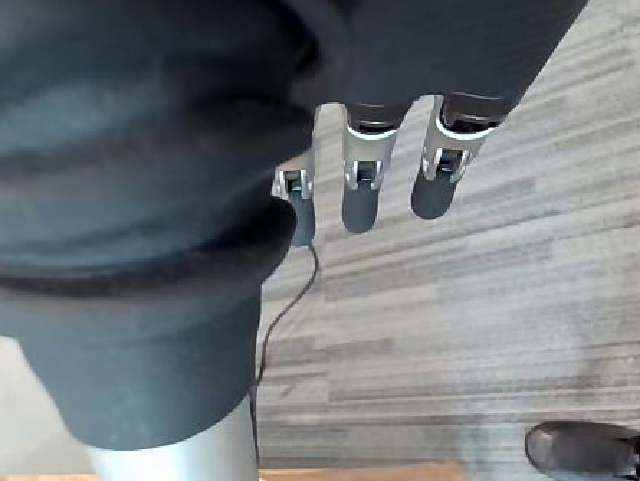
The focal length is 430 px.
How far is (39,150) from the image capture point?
0.151ft

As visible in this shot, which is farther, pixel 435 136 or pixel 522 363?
pixel 522 363

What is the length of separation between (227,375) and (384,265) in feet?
2.232

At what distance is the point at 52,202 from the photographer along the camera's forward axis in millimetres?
48

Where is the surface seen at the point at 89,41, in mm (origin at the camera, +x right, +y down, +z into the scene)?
(-21, -18, 40)

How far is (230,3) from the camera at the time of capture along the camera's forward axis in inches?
1.84

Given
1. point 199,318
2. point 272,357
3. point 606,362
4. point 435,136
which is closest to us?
point 199,318

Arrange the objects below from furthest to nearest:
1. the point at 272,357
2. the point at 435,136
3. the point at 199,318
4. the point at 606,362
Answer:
the point at 272,357 > the point at 606,362 > the point at 435,136 > the point at 199,318

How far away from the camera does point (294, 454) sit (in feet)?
2.378

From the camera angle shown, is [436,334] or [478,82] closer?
[478,82]

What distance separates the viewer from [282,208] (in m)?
0.076

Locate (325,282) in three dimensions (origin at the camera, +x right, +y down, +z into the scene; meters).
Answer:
(0.011, 0.078, 0.782)

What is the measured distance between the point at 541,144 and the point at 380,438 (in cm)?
51.5

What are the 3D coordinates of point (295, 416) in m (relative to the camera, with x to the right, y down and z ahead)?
(-0.042, 0.307, 0.741)

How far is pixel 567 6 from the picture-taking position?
0.226 ft

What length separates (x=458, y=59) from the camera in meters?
0.073

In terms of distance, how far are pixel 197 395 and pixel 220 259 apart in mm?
23

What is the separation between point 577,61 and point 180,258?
2.681 ft

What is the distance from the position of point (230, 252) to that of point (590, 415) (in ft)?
2.117

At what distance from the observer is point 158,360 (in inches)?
2.43

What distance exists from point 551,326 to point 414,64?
2.057 feet

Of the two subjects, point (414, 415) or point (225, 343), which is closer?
point (225, 343)

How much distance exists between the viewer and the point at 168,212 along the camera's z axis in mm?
53
